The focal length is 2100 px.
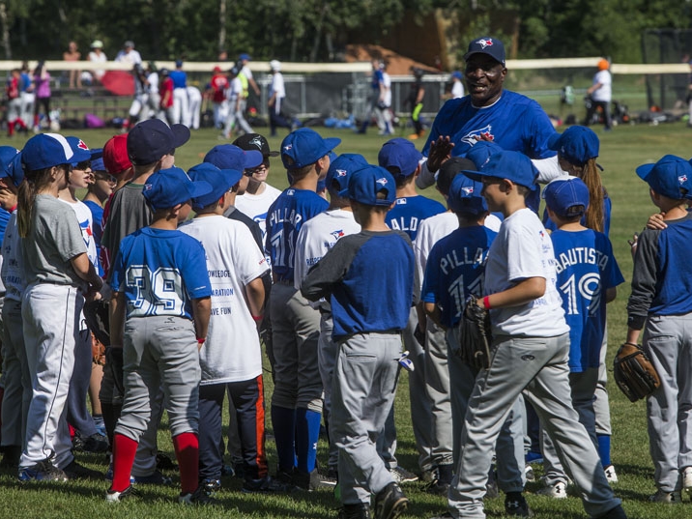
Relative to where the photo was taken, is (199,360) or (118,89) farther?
(118,89)

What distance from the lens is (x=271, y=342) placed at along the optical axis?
13822 millimetres

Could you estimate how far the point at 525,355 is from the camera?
1010 cm

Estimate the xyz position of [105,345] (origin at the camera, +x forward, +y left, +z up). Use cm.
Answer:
(1317, 151, -54)

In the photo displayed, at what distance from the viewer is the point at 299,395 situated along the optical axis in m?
12.6

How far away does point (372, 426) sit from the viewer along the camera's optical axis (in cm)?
1082

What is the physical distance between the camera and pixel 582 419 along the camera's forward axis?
11605mm

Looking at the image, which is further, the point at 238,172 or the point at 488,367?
the point at 238,172

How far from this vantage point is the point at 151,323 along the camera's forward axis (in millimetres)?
10910

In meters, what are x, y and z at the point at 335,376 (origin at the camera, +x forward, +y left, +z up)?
(10.72, 0.05, -0.60)

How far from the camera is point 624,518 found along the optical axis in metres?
10.1

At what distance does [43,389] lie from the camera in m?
12.1

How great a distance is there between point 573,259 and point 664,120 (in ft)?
192

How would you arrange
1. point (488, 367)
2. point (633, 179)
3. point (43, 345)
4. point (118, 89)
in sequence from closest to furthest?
point (488, 367)
point (43, 345)
point (633, 179)
point (118, 89)

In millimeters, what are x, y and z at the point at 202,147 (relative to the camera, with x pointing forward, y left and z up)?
(50480, 3450, 2695)

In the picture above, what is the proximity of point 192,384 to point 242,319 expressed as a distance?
747 mm

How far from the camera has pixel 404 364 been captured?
10.8m

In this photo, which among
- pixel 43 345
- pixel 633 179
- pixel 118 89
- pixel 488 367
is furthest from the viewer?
pixel 118 89

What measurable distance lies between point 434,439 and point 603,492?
2.30 meters

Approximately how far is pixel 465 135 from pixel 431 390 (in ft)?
5.47

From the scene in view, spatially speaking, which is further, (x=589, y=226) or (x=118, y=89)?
(x=118, y=89)

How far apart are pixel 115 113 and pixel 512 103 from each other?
180 ft

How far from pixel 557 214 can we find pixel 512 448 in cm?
140
